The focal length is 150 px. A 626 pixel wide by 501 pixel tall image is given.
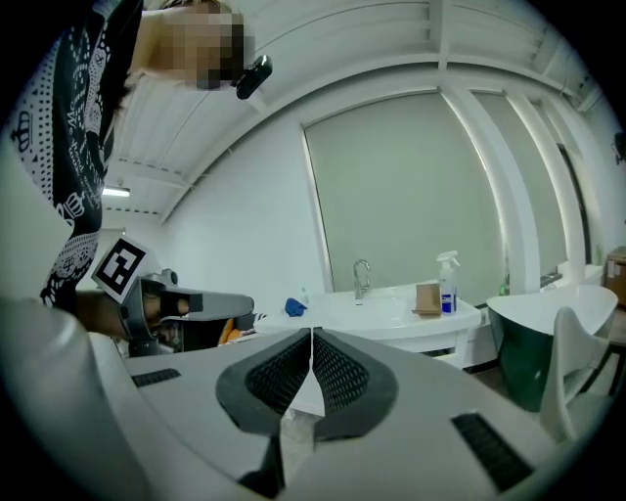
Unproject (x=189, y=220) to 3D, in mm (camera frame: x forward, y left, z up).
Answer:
(2105, 2195, 628)

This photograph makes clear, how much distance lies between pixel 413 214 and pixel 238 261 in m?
1.735

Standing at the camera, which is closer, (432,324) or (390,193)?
(432,324)

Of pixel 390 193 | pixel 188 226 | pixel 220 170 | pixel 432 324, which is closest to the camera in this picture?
pixel 432 324

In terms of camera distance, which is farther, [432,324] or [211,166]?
[211,166]

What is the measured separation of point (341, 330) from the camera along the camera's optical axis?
1.799 feet

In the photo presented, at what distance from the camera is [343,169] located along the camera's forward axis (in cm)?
120.9

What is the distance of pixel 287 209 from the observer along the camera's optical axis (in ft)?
4.089

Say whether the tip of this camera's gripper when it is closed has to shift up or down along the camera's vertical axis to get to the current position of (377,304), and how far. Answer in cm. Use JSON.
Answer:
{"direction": "down", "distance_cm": 25.3}

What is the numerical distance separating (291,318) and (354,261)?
67.4 centimetres

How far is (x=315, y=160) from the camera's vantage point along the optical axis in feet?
4.325

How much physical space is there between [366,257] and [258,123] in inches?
80.93

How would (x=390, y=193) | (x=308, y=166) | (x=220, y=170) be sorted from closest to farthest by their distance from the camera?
(x=390, y=193)
(x=308, y=166)
(x=220, y=170)

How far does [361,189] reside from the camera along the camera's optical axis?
1.155m

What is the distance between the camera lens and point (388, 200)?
107.0cm

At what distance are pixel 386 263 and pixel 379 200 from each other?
521 millimetres

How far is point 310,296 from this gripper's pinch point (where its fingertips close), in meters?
1.083

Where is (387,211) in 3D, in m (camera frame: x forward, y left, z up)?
(1.078, -0.595, 0.355)

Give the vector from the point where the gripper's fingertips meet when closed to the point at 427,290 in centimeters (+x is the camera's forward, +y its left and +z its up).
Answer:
(52.2, -59.0, -12.0)

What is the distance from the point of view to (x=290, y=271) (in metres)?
1.236

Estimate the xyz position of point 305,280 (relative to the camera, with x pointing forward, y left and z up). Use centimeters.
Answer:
(117.5, 6.4, -19.6)

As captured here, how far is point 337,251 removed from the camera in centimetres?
124.8

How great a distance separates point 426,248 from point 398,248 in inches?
8.88

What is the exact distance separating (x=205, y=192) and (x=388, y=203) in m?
2.474

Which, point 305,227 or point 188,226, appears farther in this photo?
point 188,226

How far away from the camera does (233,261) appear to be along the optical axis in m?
1.553

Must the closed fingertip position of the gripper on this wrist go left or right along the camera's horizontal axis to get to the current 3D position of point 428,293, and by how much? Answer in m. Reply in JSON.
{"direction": "right", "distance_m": 0.592}
